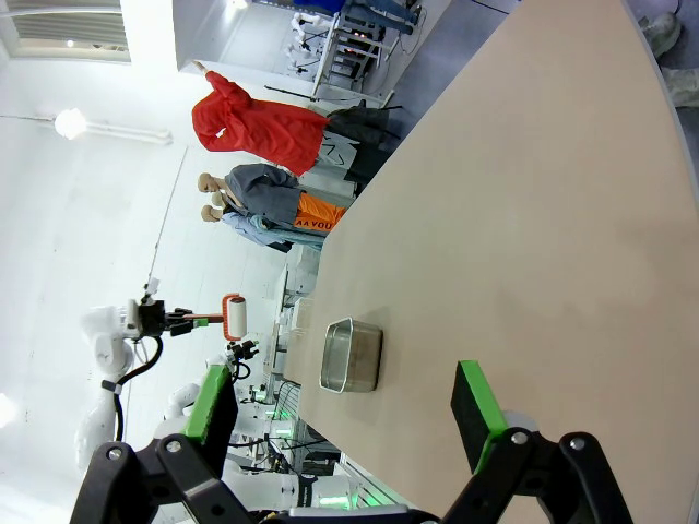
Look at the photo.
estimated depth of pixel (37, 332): 3.53 metres
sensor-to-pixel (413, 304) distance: 0.55 metres
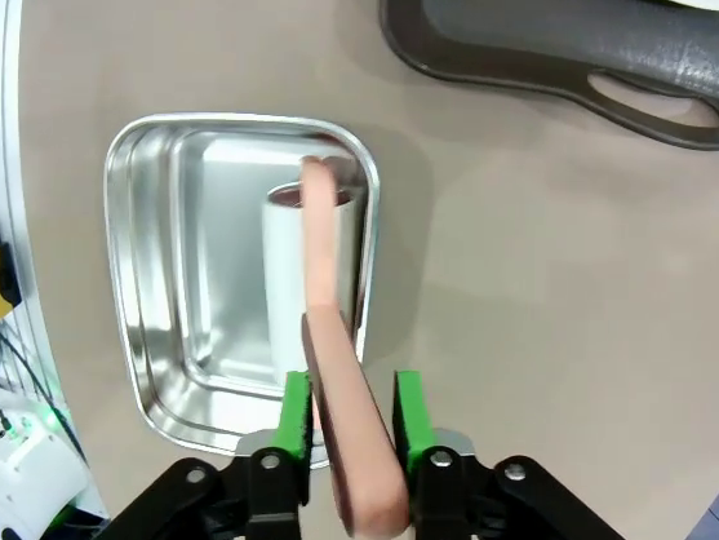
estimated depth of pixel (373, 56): 0.22 metres
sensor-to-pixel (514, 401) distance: 0.28 metres
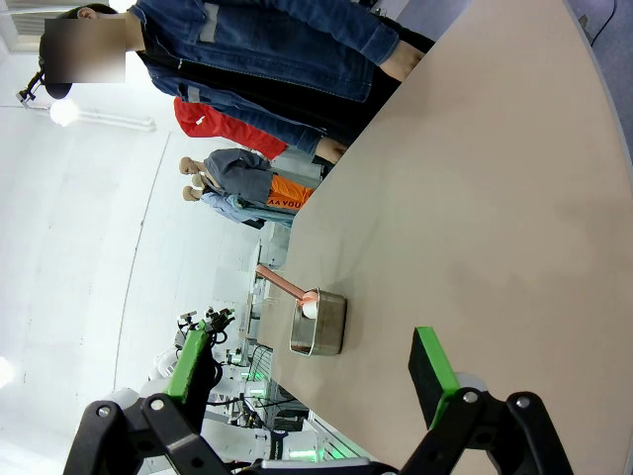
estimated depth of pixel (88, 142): 4.10 metres
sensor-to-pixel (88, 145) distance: 4.10 metres
